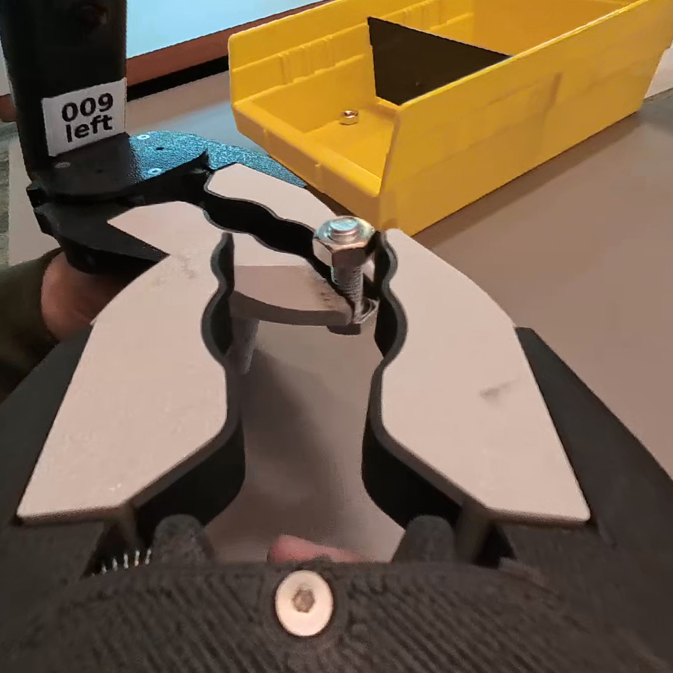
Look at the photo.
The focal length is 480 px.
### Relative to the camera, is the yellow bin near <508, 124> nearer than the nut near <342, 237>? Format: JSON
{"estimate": false}

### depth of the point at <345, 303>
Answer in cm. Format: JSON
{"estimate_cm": 14.7}

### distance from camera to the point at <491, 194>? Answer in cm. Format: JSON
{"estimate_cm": 35.1}

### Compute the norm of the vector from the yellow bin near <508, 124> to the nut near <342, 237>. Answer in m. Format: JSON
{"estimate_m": 0.232}

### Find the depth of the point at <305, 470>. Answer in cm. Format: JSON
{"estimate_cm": 23.1}

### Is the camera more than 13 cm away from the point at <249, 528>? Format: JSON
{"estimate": true}

